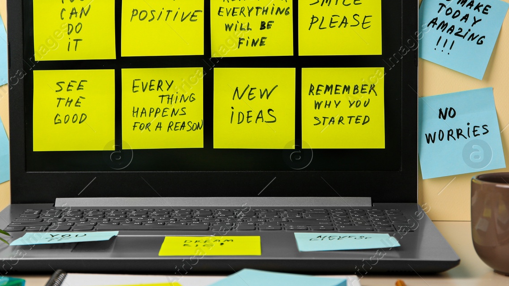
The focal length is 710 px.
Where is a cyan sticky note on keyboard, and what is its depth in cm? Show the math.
Position in the image: (344, 241)
Endpoints: (296, 241), (398, 241)
Size in the image = 398 - 296 = 102 px
Physical size ≈ 7.6 cm
Depth = focal length · physical size / size in the image = 710 · 7.6 / 102 = 52.9 cm
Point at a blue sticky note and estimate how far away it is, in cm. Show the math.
Position in the image: (62, 238)
Endpoints: (11, 242), (117, 234)
Size in the image = √((117 - 11)² + (242 - 234)²) = 106 px
Physical size ≈ 8.1 cm
Depth = focal length · physical size / size in the image = 710 · 8.1 / 106 = 54.3 cm
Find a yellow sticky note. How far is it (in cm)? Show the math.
Position in the image: (211, 246)
Endpoints: (160, 246), (260, 245)
Size in the image = √((260 - 160)² + (246 - 245)²) = 100 px
Physical size ≈ 7.4 cm
Depth = focal length · physical size / size in the image = 710 · 7.4 / 100 = 52.5 cm
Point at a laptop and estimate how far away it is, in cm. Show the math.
Position in the image: (212, 101)
Endpoints: (11, 108), (417, 97)
Size in the image = √((417 - 11)² + (108 - 97)²) = 406 px
Physical size ≈ 38.0 cm
Depth = focal length · physical size / size in the image = 710 · 38.0 / 406 = 66.5 cm
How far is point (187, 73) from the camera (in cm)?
66.7
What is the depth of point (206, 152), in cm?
66.3
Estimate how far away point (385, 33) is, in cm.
65.8
